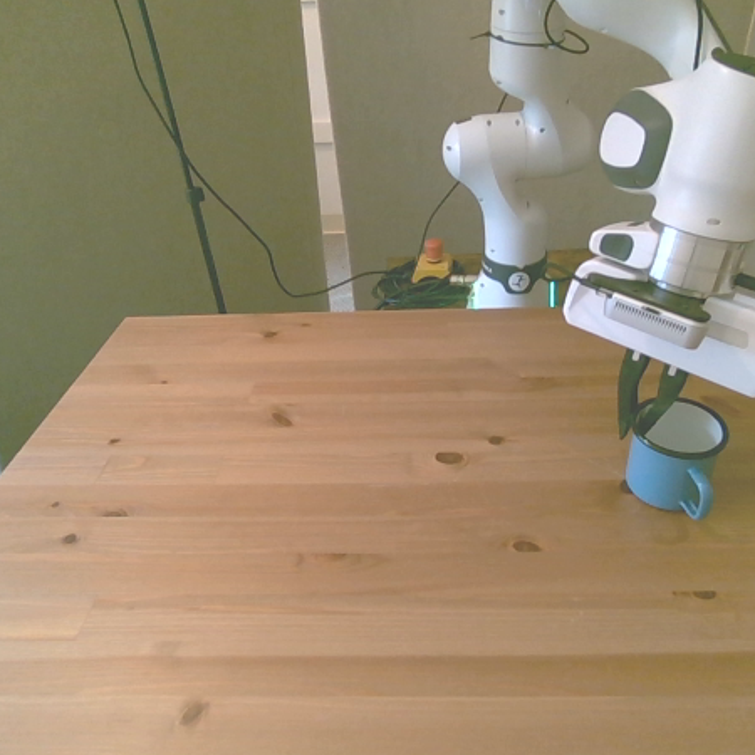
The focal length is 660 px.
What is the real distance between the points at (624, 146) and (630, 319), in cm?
15.3
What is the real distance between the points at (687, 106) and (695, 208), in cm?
8.2
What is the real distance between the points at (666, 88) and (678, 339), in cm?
21.5
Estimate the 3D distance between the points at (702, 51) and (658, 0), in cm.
6.7
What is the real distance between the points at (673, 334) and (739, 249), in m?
0.09
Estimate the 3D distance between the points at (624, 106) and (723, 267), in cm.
16.6
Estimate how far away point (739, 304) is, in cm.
54.9
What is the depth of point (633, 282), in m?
0.59
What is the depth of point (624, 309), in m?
0.61
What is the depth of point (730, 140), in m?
0.50
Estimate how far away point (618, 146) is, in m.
0.58
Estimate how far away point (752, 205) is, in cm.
52.0
